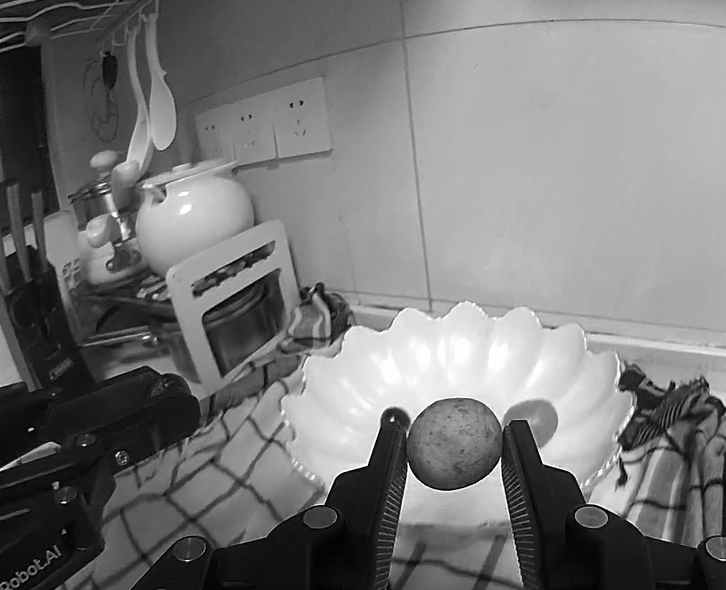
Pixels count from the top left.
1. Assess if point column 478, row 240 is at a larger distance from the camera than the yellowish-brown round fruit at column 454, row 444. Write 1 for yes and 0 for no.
1
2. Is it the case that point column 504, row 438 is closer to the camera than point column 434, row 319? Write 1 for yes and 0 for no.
1
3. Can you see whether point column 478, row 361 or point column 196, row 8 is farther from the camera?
point column 196, row 8
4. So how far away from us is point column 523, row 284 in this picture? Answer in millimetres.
444
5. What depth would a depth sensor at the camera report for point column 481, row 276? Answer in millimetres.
469
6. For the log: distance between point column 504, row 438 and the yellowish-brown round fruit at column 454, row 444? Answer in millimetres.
14
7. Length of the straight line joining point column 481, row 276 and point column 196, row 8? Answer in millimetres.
577
